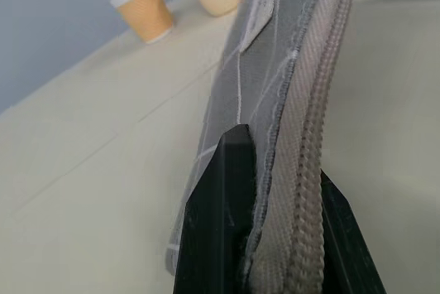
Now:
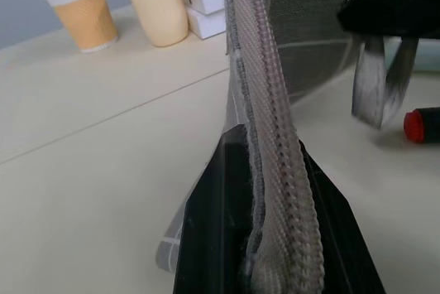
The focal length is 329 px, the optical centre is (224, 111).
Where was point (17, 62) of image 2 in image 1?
[89, 71]
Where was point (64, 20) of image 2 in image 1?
[127, 18]
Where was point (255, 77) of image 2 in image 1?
moved
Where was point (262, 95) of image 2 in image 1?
moved
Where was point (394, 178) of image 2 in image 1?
out of view
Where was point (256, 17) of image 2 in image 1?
moved
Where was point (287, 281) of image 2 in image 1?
on the gripper
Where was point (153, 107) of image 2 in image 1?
hidden
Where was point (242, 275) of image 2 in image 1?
on the gripper
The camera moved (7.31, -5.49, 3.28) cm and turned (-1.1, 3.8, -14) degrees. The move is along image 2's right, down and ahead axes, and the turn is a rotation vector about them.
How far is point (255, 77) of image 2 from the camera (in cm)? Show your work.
In image 1: it moved, so can't triangulate
Depth ≈ 6.4 cm
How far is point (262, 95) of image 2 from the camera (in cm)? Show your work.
In image 1: it moved, so can't triangulate
Depth ≈ 6.2 cm
